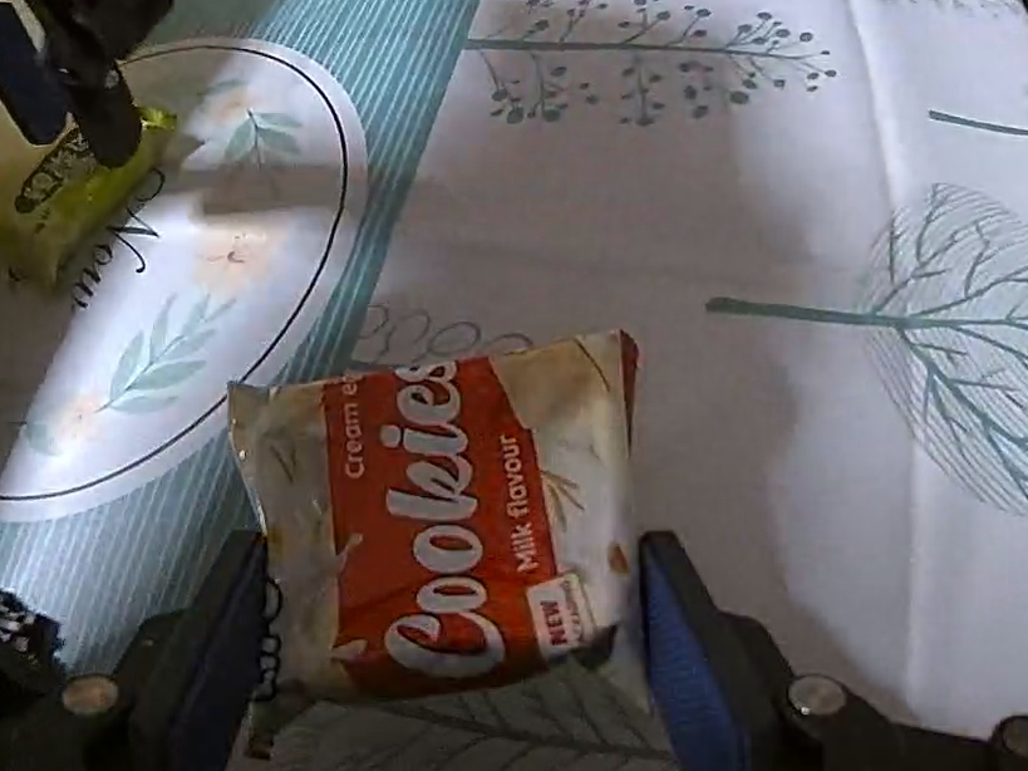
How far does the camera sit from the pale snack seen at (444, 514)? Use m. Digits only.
0.108

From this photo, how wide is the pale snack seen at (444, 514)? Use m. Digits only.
0.054

